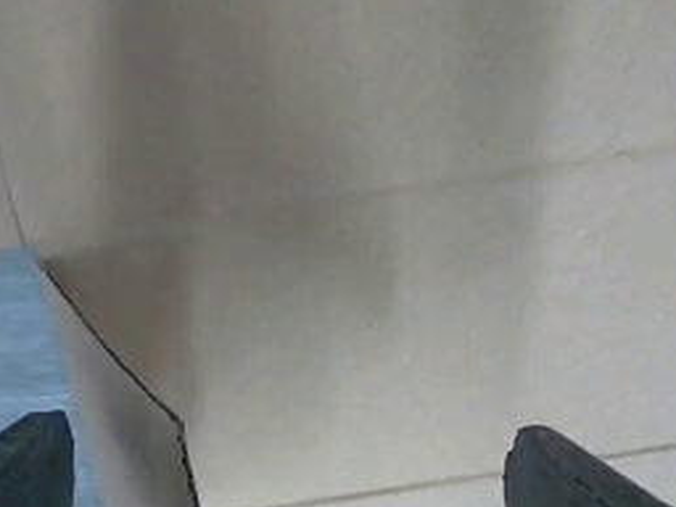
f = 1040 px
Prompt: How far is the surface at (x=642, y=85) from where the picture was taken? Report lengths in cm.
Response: Roughly 16.7 cm

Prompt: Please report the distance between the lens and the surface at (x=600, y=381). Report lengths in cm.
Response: Roughly 19.1 cm

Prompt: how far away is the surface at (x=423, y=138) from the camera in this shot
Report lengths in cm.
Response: Roughly 16.7 cm

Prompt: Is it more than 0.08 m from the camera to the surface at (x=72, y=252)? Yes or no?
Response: Yes

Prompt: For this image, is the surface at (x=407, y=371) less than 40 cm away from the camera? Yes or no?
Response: Yes

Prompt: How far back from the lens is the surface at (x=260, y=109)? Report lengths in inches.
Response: Roughly 6.4 in

